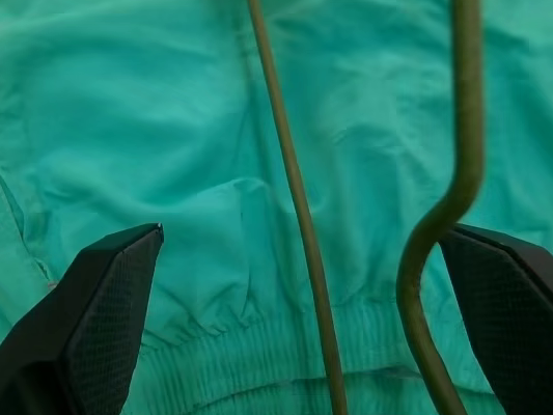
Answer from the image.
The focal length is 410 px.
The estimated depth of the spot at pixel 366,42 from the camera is 193 millimetres.
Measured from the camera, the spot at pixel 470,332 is 92 millimetres away.
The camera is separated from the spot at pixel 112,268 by 74 millimetres.
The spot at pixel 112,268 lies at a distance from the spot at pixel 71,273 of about 7 millimetres.
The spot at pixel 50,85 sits 161 millimetres from the camera.
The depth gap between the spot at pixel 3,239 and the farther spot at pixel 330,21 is 51 millimetres.
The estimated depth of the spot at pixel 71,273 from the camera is 72 millimetres.
